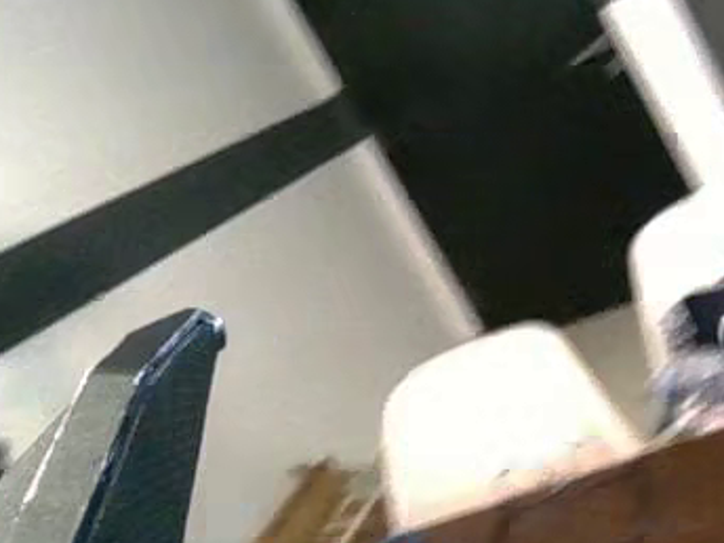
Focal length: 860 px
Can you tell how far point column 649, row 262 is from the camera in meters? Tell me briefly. Approximately 1.279 metres.
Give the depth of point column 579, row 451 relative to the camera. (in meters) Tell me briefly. Somewhere near 0.920 metres.
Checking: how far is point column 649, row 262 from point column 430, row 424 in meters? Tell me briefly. Best guess: 0.454 metres.
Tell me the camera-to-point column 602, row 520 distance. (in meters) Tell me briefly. I'd estimate 0.771 metres.
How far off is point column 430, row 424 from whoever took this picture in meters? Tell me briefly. 1.077 metres, roughly.
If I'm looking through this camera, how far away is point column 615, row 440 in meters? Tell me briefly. It's about 0.897 metres away.
